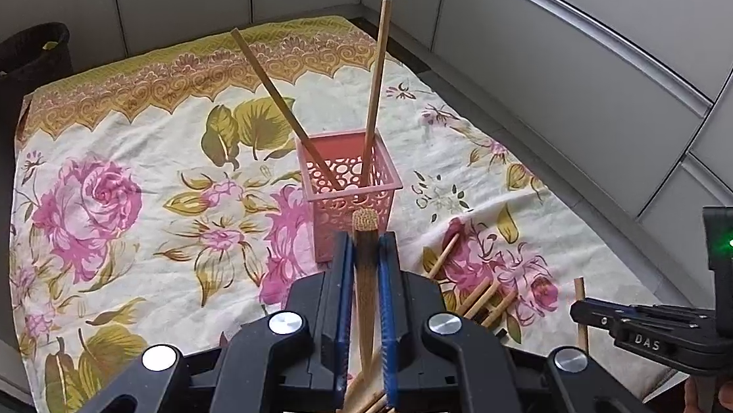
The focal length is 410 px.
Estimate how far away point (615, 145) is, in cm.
75.2
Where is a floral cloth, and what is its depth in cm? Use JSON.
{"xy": [162, 219], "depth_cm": 38.7}
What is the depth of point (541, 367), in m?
0.069
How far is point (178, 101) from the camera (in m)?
0.530
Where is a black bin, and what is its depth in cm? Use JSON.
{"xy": [26, 72], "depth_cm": 59.7}
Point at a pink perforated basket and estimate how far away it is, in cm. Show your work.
Location: (333, 207)
Endpoints: (308, 201), (401, 184)
Apparent span = √((401 − 308)² + (201 − 184)²) = 95 px
Real span ≈ 7.7 cm
Distance from the camera = focal length × real span ÷ apparent span = 410 × 7.7 ÷ 95 = 33.2 cm
